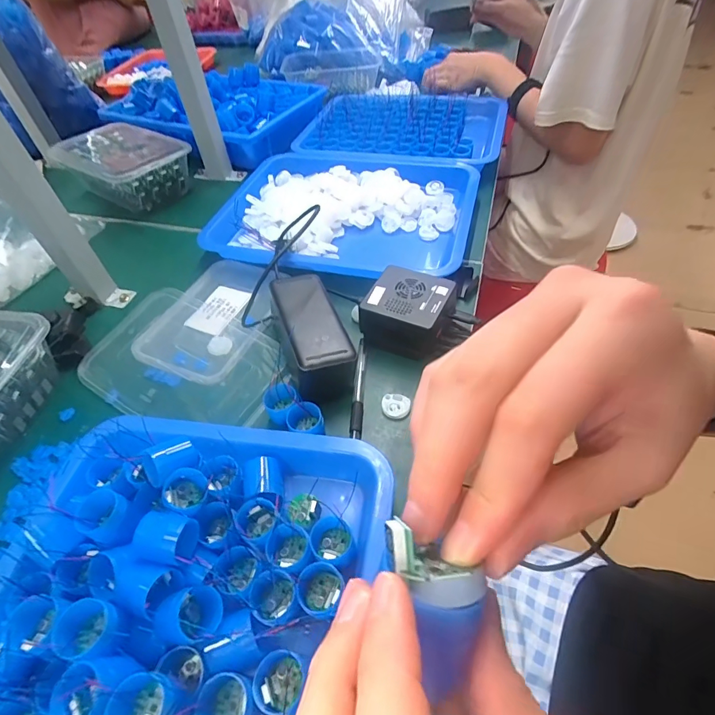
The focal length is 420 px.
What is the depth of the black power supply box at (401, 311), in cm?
42.3
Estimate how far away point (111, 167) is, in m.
0.632
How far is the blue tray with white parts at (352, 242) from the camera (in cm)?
56.5
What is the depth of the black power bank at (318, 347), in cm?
40.7
